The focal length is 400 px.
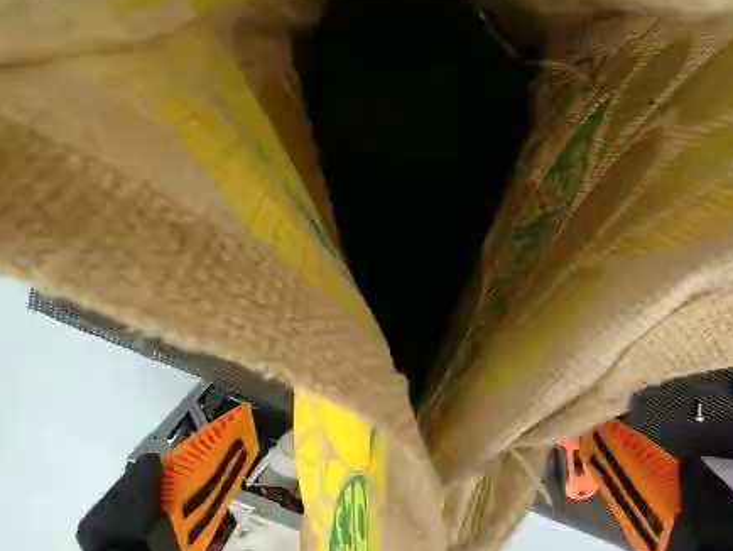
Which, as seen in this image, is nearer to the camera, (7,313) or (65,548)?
(7,313)

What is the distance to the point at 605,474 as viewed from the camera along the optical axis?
13.8 cm

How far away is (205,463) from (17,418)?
61.57 inches

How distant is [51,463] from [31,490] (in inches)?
6.51

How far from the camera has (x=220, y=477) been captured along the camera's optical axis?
0.145 m

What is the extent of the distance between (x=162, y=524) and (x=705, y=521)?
154mm

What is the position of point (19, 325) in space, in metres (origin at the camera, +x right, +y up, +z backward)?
(-0.929, -0.143, -1.193)

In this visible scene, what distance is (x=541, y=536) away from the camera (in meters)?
1.266

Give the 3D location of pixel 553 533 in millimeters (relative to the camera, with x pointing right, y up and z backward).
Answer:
(658, -914, -1258)

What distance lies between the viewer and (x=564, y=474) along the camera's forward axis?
1.359 feet

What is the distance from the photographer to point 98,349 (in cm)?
119.2

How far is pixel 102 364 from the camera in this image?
120.5cm

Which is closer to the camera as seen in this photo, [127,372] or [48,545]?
[127,372]

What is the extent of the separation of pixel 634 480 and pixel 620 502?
0.048 feet

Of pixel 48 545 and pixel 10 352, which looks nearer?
pixel 10 352

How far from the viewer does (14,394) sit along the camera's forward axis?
4.154 ft

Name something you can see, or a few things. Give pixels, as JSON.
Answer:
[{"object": "bag", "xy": [220, 271]}]

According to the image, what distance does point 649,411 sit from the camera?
39.5cm
